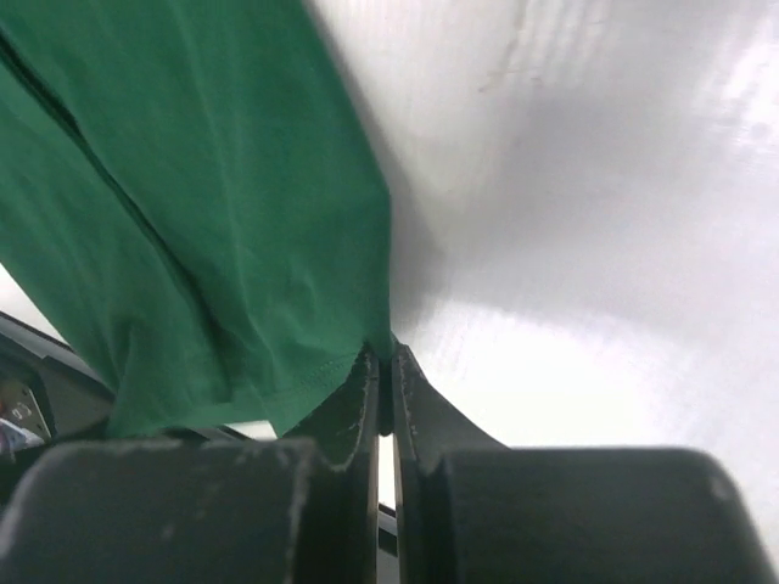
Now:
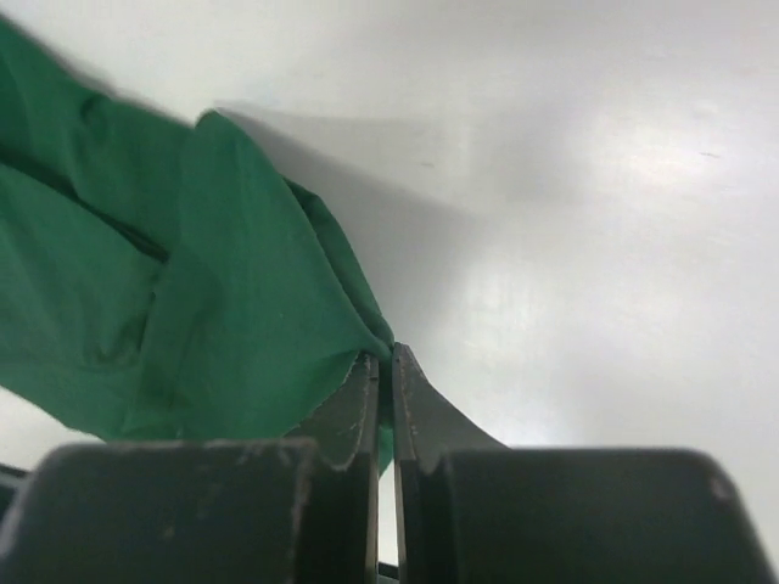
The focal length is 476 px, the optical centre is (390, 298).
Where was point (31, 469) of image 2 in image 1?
[25, 322]
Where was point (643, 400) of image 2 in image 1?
out of view
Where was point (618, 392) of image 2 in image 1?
out of view
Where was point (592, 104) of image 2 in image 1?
out of view
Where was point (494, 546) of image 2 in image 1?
on the gripper
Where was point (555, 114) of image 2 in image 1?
out of view
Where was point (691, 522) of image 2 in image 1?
on the gripper
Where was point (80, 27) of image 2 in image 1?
out of view
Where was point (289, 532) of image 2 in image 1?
on the gripper
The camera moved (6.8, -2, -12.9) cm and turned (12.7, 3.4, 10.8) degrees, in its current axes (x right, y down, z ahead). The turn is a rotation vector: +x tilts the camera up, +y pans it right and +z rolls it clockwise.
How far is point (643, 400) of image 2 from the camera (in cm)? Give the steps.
In image 1: out of view, so can't triangulate
Depth by eye ≈ 23.4 cm
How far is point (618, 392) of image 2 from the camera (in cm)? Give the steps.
In image 1: out of view, so can't triangulate
Depth by eye ≈ 23.6 cm
